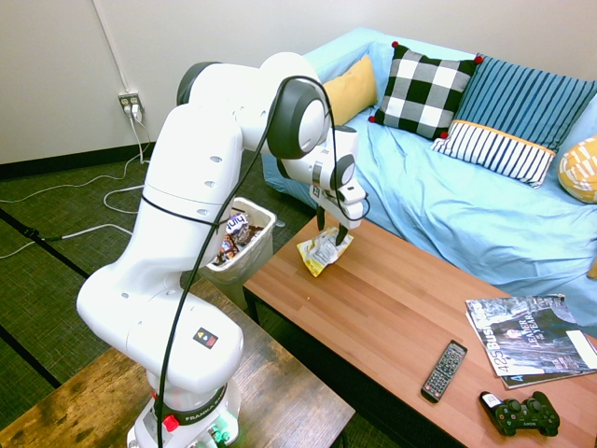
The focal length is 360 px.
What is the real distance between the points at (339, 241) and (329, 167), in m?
0.29
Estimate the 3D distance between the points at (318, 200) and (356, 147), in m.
0.22
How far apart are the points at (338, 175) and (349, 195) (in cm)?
11.1
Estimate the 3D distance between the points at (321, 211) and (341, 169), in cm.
27.2
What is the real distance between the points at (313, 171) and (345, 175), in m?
0.07
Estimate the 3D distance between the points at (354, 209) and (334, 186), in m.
0.12
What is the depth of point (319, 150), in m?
0.85
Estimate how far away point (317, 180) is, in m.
0.85
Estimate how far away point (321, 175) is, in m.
0.84
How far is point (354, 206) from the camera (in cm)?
94.6
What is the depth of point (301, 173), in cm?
86.4
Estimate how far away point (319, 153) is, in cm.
84.9
